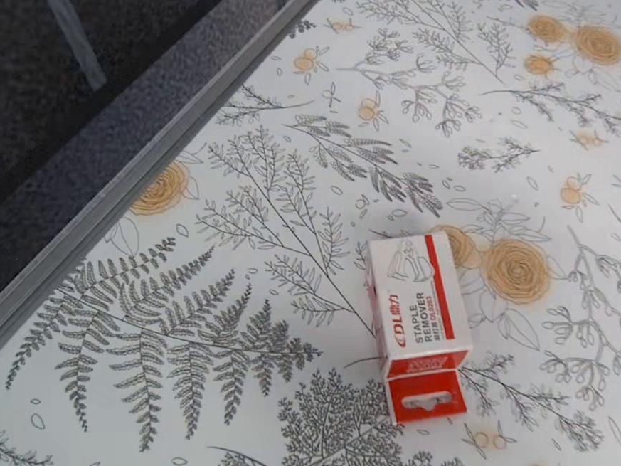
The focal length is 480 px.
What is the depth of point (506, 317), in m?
0.26
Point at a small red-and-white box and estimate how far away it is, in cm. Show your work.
Pixel: (411, 276)
Edge pixels: (376, 334), (466, 319)
Span in the image = sqrt((466 - 376)^2 + (334 - 319)^2) = 91 px
Physical span: about 4.3 cm
Depth = focal length * physical span / span in the image = 480 * 4.3 / 91 = 22.7 cm
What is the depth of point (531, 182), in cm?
30.1
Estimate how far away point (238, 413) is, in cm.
22.8
